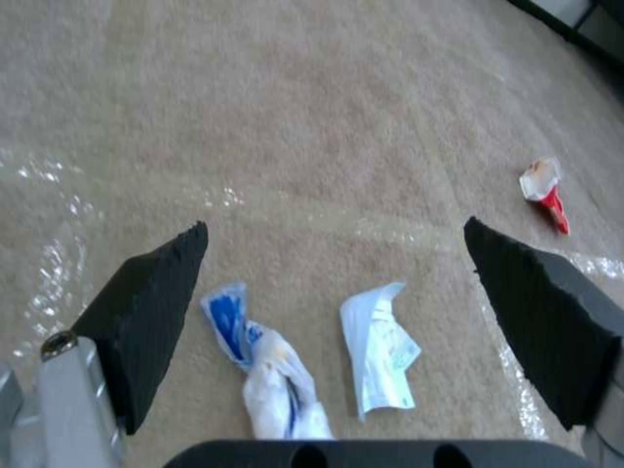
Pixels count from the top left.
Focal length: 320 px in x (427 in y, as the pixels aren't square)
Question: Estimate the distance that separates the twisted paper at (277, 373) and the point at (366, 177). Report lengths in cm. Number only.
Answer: 32.6

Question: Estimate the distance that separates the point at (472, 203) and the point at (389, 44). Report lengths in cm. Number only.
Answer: 39.2

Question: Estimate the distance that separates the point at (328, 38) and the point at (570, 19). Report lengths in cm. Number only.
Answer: 204.4

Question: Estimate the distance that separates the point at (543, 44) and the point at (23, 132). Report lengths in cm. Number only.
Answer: 206.5

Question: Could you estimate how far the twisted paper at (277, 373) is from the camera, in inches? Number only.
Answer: 10.4

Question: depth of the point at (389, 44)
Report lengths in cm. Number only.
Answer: 81.1

